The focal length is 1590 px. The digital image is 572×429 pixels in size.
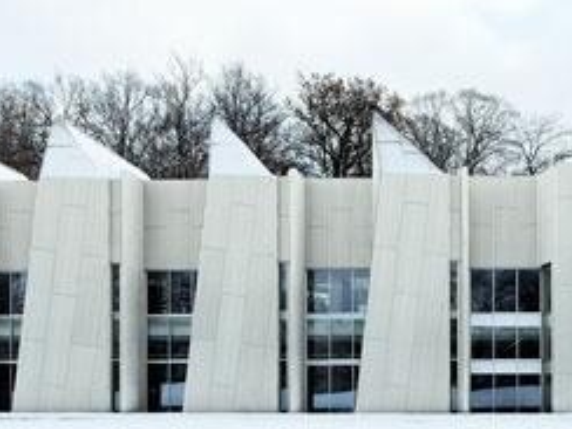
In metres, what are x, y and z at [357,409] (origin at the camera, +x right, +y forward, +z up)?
(2.42, 53.57, -6.57)

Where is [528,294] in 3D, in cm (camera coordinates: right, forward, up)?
(862, 5607, -283)

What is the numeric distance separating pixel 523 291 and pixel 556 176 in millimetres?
4699

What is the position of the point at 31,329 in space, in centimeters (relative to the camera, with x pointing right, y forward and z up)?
(-877, 5528, -397)

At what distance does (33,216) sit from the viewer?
56.4 metres

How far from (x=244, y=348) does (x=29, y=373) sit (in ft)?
24.6

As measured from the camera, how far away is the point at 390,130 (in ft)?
183

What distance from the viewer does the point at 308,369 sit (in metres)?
56.0

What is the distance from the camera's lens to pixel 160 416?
51814mm

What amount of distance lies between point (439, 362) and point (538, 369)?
4110mm

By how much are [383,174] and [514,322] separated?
23.6 feet

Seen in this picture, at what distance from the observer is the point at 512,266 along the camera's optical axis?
184ft

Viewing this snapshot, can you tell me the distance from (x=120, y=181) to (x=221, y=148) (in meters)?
3.68

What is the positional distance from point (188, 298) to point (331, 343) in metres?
5.47

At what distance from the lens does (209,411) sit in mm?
54127

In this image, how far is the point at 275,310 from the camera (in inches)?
2145

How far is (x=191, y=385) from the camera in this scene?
54221 millimetres

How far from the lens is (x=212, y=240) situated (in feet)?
179
